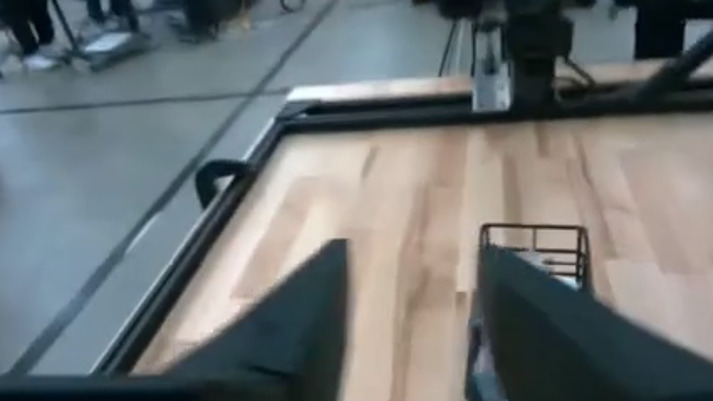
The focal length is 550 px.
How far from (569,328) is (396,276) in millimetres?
499

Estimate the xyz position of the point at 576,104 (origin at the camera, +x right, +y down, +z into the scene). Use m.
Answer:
(0.311, -0.135, 0.754)

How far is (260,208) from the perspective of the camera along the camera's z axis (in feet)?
2.35

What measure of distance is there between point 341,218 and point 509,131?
0.29 metres

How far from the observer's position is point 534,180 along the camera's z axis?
0.67m

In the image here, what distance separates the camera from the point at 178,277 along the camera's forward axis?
602 mm

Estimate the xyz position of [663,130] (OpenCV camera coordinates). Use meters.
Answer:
(0.411, -0.094, 0.711)

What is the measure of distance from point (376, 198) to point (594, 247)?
26.3 centimetres

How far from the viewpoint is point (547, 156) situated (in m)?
0.71

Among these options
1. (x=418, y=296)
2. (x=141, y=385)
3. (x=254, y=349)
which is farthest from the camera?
(x=418, y=296)

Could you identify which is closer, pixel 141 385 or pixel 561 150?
pixel 141 385

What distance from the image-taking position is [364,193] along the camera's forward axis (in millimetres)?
703

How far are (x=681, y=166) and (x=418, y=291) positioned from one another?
1.199 ft

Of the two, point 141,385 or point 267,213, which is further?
point 267,213

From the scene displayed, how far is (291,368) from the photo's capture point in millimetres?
61

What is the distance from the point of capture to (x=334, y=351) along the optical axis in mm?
88

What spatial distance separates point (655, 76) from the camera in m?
0.74

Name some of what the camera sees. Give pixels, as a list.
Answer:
- holder (534, 254)
